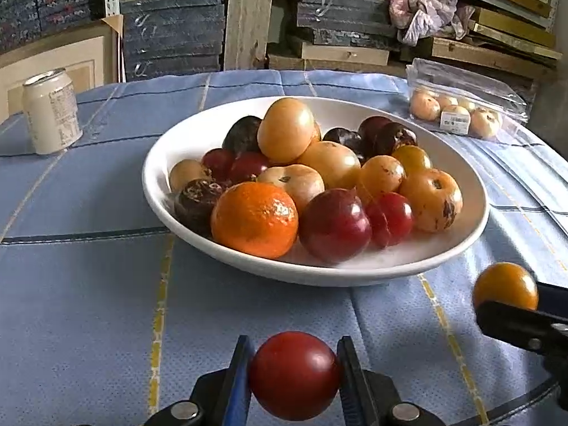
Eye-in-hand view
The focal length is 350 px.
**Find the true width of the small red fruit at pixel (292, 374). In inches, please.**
Roughly 1.1 in.

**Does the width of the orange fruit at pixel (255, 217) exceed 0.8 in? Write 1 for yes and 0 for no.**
1

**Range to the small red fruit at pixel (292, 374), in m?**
That's 0.098 m.

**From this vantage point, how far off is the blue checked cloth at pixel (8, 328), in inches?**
Depth: 6.0 in.

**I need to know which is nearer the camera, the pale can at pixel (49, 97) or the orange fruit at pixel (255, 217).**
Looks like the orange fruit.

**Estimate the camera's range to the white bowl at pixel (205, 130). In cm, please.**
I'd estimate 28.3 cm.

